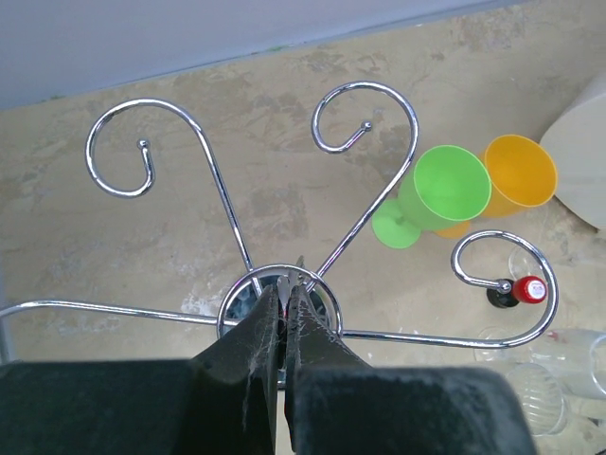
Which is farther from the spot the photo was taken from, the spot at pixel (23, 282) or the spot at pixel (492, 35)? Answer: spot at pixel (492, 35)
Which is farther from the spot the photo was taken from, the spot at pixel (105, 22) or the spot at pixel (173, 93)? Answer: spot at pixel (173, 93)
The spot at pixel (368, 238) — depth (cm)? Leave out the unit. Answer: 52.7
distance the spot at pixel (492, 35) and the spot at pixel (381, 249)
Give it in cm. Leave out the unit. Answer: 45.6
dist the spot at pixel (295, 156) to the spot at pixel (173, 93) (cm)? Leave out the unit. Answer: 20.6
Checking: how far is the spot at pixel (381, 249) from my camera right now (cm)? Leave out the unit. Answer: 52.5
What distance separates the spot at pixel (295, 156) from the camera (cm)? Leave out the unit. Answer: 54.4
